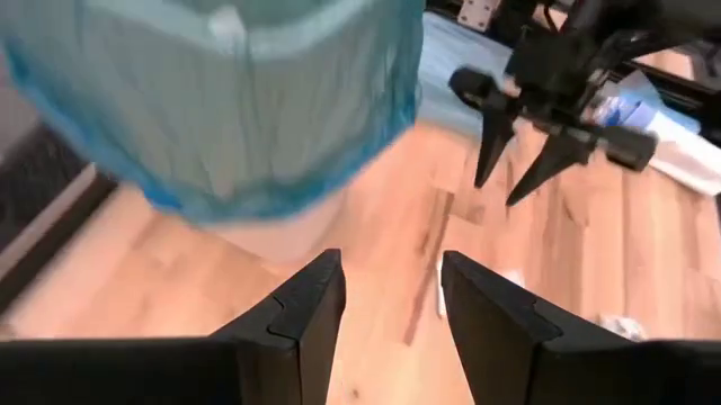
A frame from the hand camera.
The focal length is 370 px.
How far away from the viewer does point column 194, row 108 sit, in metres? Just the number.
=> 0.173
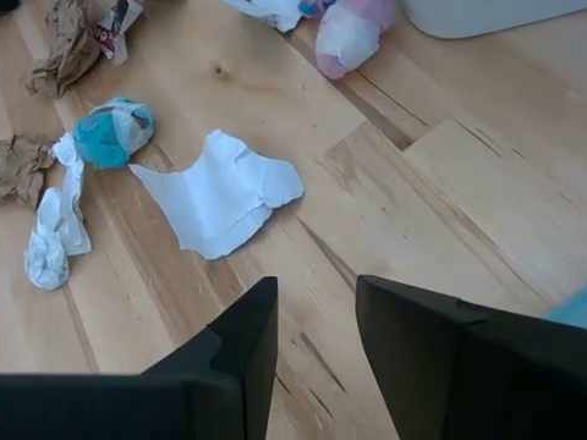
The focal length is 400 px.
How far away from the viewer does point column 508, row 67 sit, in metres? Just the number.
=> 0.228
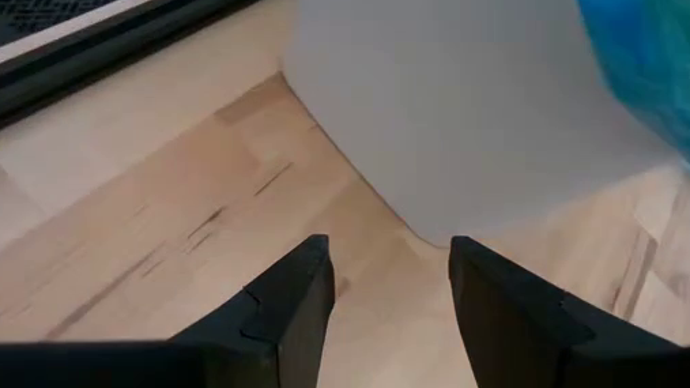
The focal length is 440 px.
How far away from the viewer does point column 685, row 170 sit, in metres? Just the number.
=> 0.428
